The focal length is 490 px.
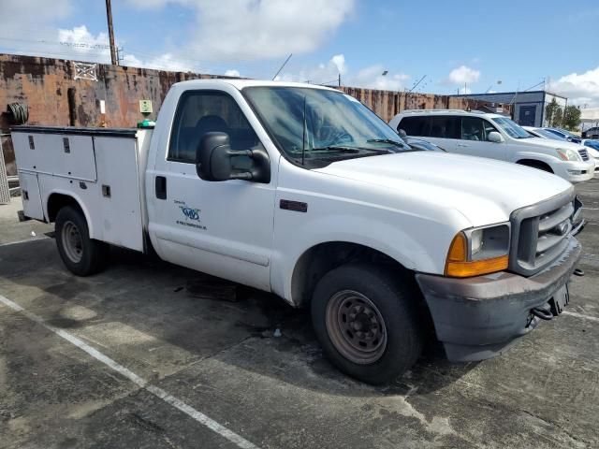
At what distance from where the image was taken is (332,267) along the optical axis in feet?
11.6

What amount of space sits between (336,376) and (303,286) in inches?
26.2

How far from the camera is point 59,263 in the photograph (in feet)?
20.3

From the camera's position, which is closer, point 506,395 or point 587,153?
point 506,395

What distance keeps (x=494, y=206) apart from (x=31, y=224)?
26.9 feet

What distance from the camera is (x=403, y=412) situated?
296cm

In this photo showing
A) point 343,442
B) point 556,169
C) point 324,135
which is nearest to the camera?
point 343,442

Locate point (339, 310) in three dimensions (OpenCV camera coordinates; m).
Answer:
(0.27, 0.57, 3.31)

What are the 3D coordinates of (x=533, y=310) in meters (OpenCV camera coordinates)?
(1.36, 0.50, 2.85)

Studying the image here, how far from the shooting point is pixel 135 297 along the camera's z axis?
194 inches

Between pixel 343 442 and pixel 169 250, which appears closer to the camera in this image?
pixel 343 442

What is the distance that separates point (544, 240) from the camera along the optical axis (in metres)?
3.09

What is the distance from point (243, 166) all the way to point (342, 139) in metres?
0.81

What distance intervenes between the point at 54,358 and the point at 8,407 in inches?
25.0

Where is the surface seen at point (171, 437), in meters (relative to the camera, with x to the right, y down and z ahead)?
(-0.71, 1.19, 2.75)

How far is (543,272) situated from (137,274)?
428 cm

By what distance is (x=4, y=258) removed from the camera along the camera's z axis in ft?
21.1

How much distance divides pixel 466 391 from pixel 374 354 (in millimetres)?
646

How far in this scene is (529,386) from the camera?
3225mm

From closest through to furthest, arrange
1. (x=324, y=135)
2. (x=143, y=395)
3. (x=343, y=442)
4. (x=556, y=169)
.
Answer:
(x=343, y=442) < (x=143, y=395) < (x=324, y=135) < (x=556, y=169)

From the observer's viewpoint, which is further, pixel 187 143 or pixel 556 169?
pixel 556 169

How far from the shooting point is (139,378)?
338 centimetres

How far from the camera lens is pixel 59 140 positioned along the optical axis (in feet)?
17.1
